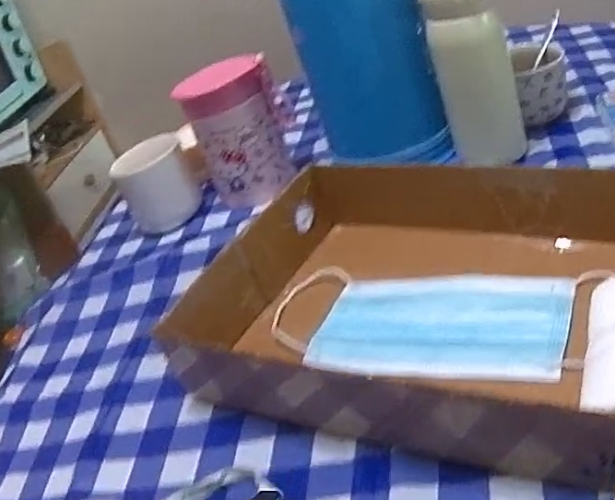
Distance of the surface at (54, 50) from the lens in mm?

1443 mm

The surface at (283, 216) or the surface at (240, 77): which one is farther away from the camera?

The surface at (240, 77)

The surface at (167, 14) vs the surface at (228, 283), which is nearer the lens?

The surface at (228, 283)

